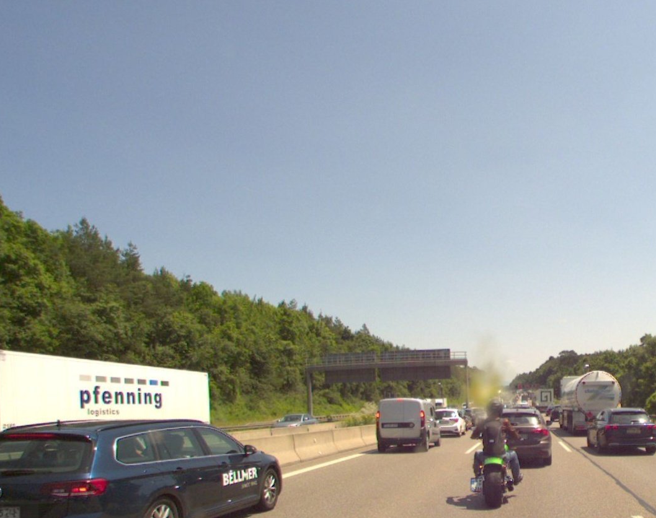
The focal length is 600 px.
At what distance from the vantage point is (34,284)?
54.0m

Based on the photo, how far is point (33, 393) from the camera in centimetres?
2524

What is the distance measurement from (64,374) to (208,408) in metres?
10.5

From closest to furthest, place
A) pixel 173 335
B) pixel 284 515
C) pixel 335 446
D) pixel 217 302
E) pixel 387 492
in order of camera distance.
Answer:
pixel 284 515
pixel 387 492
pixel 335 446
pixel 173 335
pixel 217 302

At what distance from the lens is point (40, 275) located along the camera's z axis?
55.2 metres

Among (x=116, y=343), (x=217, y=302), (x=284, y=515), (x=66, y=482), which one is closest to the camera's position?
(x=66, y=482)

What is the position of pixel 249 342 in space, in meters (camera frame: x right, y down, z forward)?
(-9.28, 10.84, 83.06)

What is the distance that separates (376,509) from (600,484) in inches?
180

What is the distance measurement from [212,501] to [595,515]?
4931 mm

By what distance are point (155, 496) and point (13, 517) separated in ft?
4.22

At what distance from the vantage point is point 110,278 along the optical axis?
65113 millimetres

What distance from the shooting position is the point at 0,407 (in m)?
23.9

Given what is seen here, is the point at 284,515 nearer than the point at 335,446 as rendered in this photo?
Yes

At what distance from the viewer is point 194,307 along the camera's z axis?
262 ft

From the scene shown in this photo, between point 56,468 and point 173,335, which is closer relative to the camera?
point 56,468

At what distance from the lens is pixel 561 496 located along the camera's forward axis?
346 inches

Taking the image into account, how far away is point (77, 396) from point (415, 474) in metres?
18.2

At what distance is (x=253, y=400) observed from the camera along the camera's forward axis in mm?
77750

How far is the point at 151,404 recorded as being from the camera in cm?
3142

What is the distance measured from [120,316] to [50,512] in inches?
2205

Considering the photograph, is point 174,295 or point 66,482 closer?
point 66,482

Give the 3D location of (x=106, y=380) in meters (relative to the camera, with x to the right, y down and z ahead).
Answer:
(-8.88, 5.33, 28.93)

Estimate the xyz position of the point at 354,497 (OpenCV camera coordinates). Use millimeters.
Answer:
(371, 3934, 9990)
